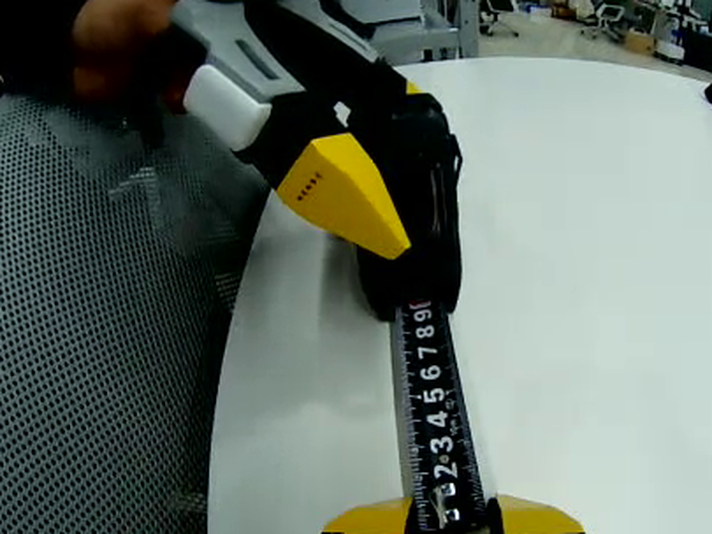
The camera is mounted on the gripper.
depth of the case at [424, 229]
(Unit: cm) 14.6
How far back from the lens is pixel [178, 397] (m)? 0.184
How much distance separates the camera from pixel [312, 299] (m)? 0.197
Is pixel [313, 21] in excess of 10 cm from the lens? Yes.
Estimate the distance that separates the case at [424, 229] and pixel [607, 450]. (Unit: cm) 11.5
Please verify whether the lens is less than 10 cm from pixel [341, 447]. No.
